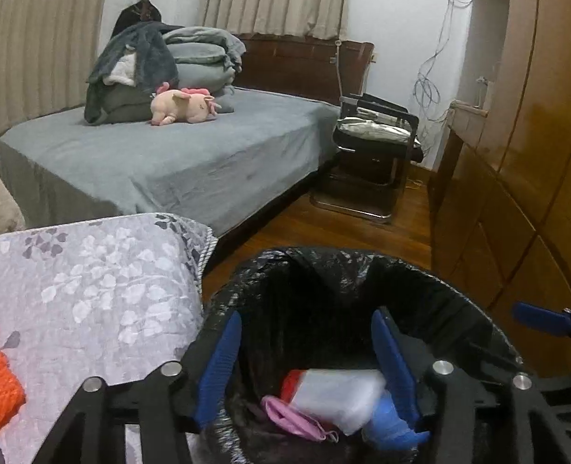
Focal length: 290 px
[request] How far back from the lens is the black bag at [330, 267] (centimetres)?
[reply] 30.9 centimetres
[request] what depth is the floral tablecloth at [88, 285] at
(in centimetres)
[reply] 26.1 centimetres
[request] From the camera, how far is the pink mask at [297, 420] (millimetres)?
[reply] 277 millimetres
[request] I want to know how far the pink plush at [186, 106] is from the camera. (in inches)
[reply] 42.1 inches
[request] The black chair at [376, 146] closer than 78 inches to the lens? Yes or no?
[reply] yes
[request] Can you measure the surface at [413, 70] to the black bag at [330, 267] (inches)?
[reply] 87.1 inches
